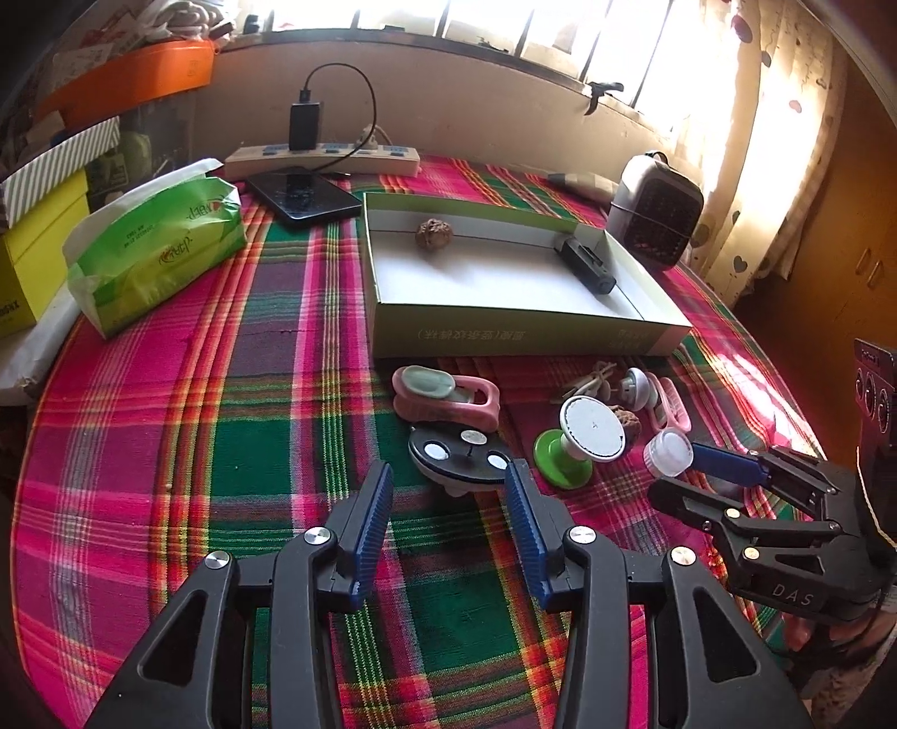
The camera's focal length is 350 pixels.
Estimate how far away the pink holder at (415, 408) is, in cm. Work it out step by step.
Actual span ≈ 4.5 cm
Edge pixels: (396, 392), (499, 407)
Span in the image = √((499 − 396)² + (407 − 392)²) = 104 px
Distance = focal length × actual span ÷ span in the image = 350 × 4.5 ÷ 104 = 15.1 cm
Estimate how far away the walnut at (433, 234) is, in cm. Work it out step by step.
Actual span ≈ 2.6 cm
Edge pixels: (417, 229), (451, 241)
Span in the image = √((451 − 417)² + (241 − 229)²) = 36 px
Distance = focal length × actual span ÷ span in the image = 350 × 2.6 ÷ 36 = 25.3 cm
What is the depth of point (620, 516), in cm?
14.7
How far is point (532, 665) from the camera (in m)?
0.096
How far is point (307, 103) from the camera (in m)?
0.291
